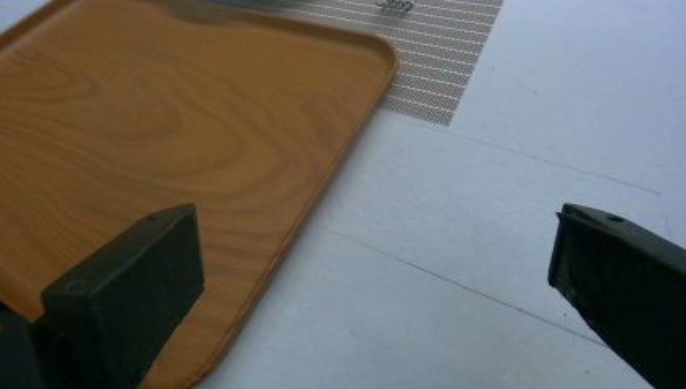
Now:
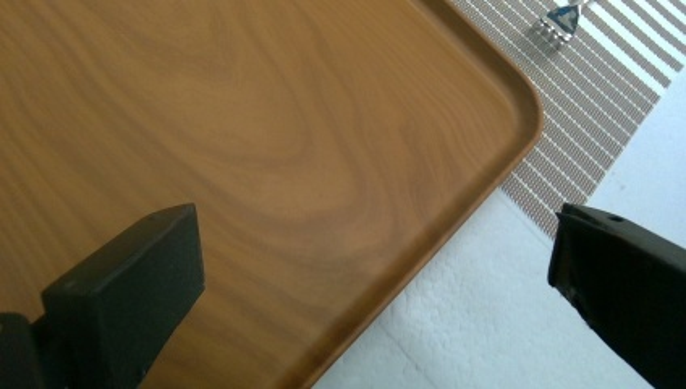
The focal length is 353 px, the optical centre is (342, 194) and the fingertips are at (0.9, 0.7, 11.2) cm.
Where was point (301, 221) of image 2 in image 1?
[248, 187]
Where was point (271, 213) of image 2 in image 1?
[226, 191]
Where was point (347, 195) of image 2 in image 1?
[274, 160]
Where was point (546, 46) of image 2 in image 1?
[397, 13]
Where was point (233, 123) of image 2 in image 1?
[189, 153]
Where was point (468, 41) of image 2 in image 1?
[331, 37]
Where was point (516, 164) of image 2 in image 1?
[388, 89]
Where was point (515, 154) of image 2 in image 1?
[384, 83]
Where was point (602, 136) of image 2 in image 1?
[463, 45]
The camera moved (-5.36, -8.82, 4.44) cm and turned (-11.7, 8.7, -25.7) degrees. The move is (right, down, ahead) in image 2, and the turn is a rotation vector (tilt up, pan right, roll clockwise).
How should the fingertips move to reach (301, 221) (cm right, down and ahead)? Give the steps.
In image 1: (248, 187)
Lens distortion: small
Without the rotation = (248, 187) rotated by (11.7, -8.7, 25.7) degrees = (215, 56)
Parallax in y = 56 - 221 = -165 px
Pixels from centre = 56 - 194 = -138 px
Depth = (focal length * move down - pixels from centre * move ahead) / parallax = (353 * (-8.82) - (-138) * 4.44) / (-165) = (-3113.46 - (-612.72)) / (-165) = -2500.74 / (-165) = 15.2 cm
Right of the camera = (x - centre x) * depth / focal length = (301 - 342) * 15.2 / 353 = -1.8 cm
Down from the camera = (y - centre y) * depth / focal length = (221 - 194) * 15.2 / 353 = 1.2 cm
Offset = (right, down, depth) - fingertips = (-1.8, 1.2, 15.2) - (0.9, 0.7, 11.2) = (-2.7, 0.5, 4.0) cm
Is that point where the fingertips would close? no
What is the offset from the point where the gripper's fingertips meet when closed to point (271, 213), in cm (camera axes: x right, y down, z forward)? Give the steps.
In image 1: (226, 191)
Lens distortion: small
Without the rotation = (226, 191) rotated by (11.7, -8.7, 25.7) degrees = (190, 49)
Parallax in y = 49 - 213 = -164 px
Pixels from centre = 49 - 194 = -145 px
Depth = (focal length * move down - pixels from centre * move ahead) / parallax = (353 * (-8.82) - (-145) * 4.44) / (-164) = (-3113.46 - (-643.8)) / (-164) = -2469.66 / (-164) = 15.1 cm
Right of the camera = (x - centre x) * depth / focal length = (271 - 342) * 15.1 / 353 = -3.0 cm
Down from the camera = (y - centre y) * depth / focal length = (213 - 194) * 15.1 / 353 = 0.8 cm
Offset = (right, down, depth) - fingertips = (-3.0, 0.8, 15.1) - (0.9, 0.7, 11.2) = (-3.9, 0.1, 3.9) cm
Is that point where the fingertips would close? no
